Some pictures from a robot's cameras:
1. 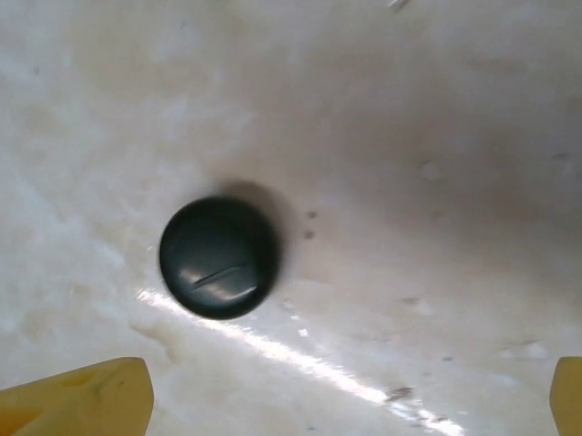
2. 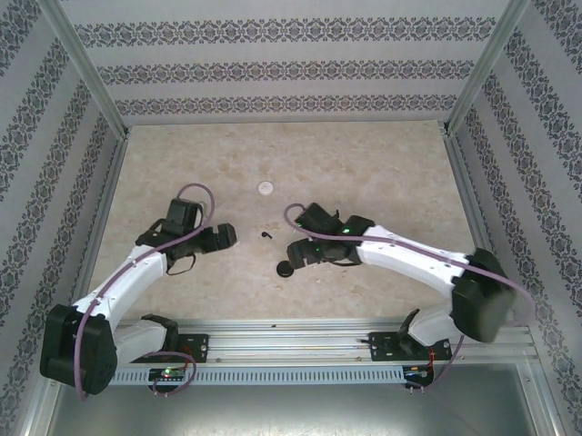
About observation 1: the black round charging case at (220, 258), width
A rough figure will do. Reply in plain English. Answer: Just about 5 centimeters.
